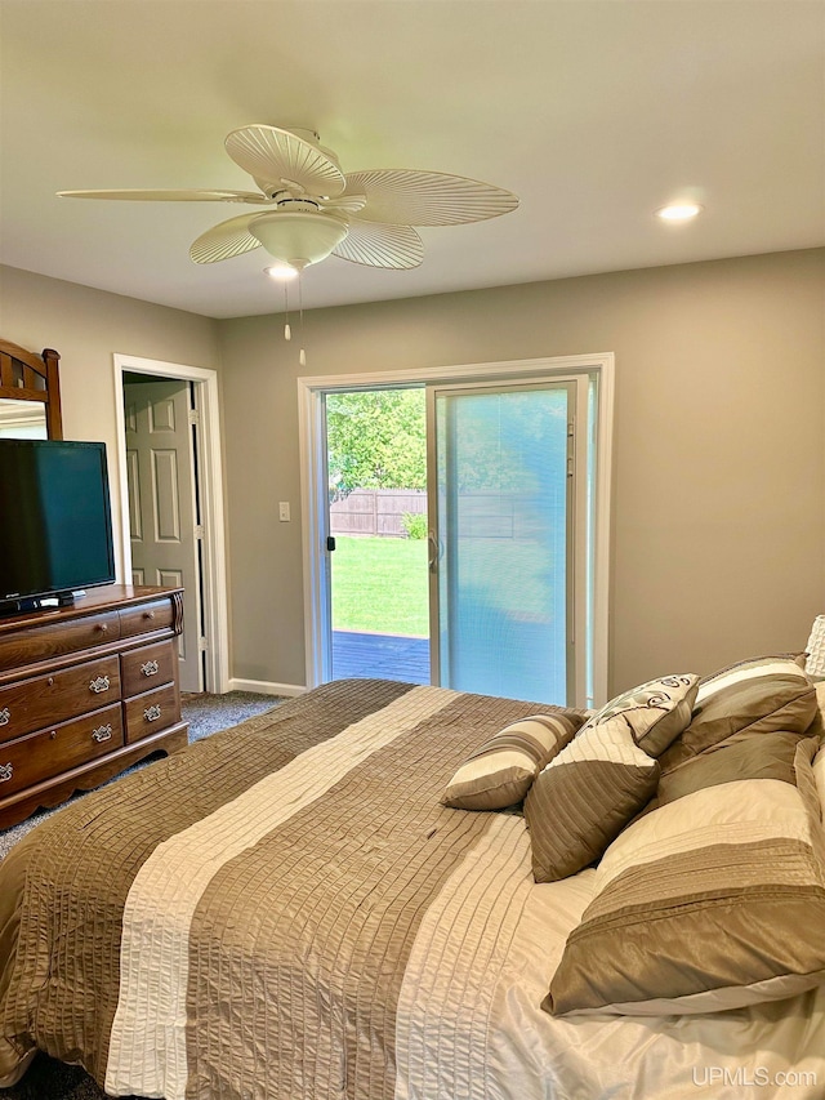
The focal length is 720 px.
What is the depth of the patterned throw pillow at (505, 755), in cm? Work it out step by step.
Edges: (441, 801), (588, 715)
Physical size ≈ 43.3 cm
Apparent size = sqrt((588 - 441)^2 + (801 - 715)^2) = 170 px
Distance = focal length * physical size / apparent size = 720 * 43.3 / 170 = 183.4 cm
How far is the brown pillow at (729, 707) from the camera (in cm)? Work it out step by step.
Edges: (660, 758), (816, 713)
Physical size ≈ 38.2 cm
Apparent size = sqrt((816 - 660)^2 + (758 - 713)^2) = 162 px
Distance = focal length * physical size / apparent size = 720 * 38.2 / 162 = 169.8 cm
